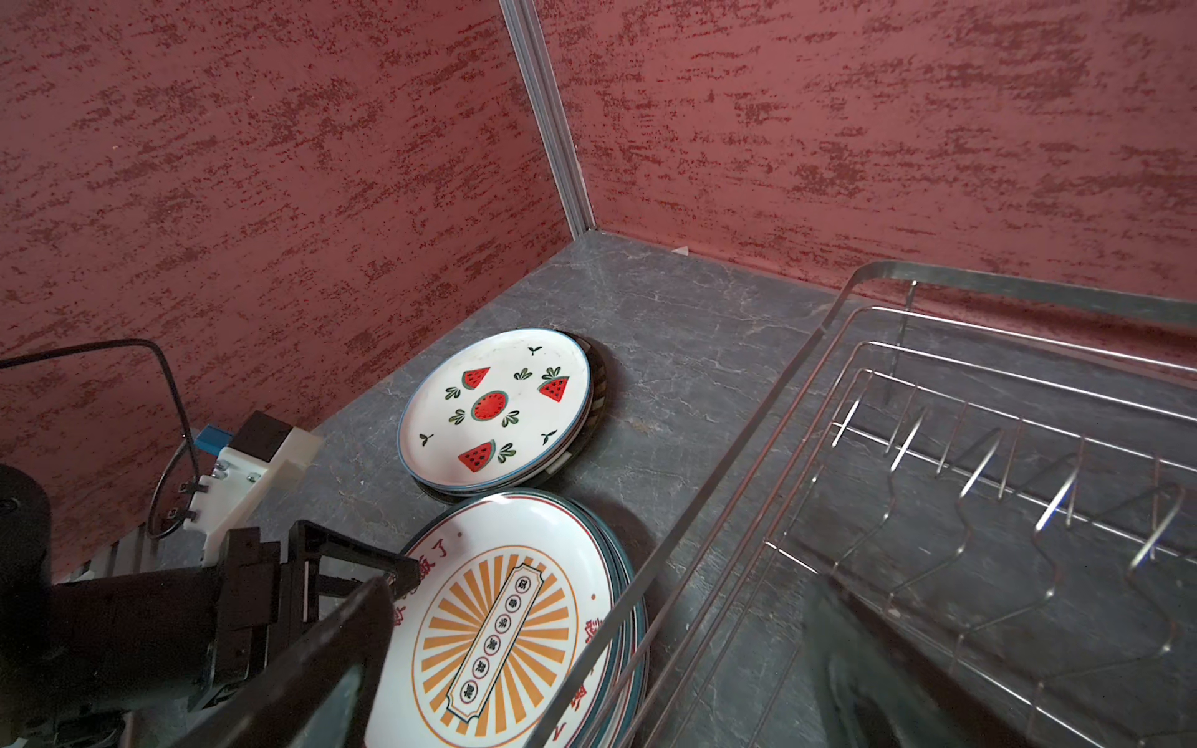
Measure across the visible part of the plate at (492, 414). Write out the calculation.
Physical span ≈ 20.4 cm
Opposite edges: (400, 456), (588, 366)
Span in pixels = √((588 - 400)² + (456 - 366)²) = 208 px
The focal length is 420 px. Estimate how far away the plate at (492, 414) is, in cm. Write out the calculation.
Distance = focal length × physical span / span in pixels = 420 × 20.4 / 208 = 41.2 cm
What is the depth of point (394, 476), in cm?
45.8
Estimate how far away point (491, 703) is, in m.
0.262
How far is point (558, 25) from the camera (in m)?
0.576
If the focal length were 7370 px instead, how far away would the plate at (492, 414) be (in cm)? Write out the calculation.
Distance = focal length × physical span / span in pixels = 7370 × 20.4 / 208 = 722.8 cm
